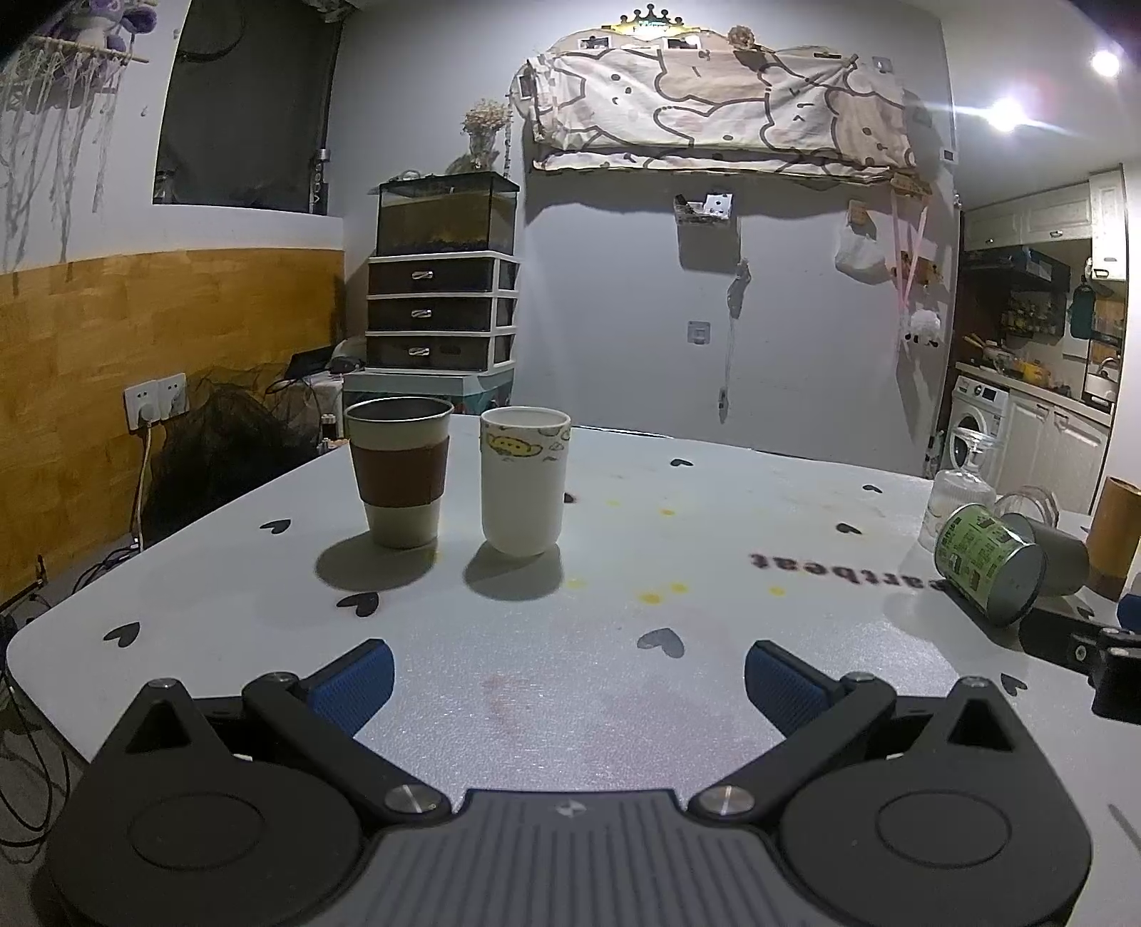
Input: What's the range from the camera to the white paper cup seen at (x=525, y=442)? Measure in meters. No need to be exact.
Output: I'd say 0.33 m.
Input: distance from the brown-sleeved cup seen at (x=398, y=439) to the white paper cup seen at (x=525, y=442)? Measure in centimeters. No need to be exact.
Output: 9 cm
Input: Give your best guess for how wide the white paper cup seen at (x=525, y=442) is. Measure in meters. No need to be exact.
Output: Somewhere near 0.06 m.
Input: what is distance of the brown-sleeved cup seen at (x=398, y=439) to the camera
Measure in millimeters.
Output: 337 mm or so.
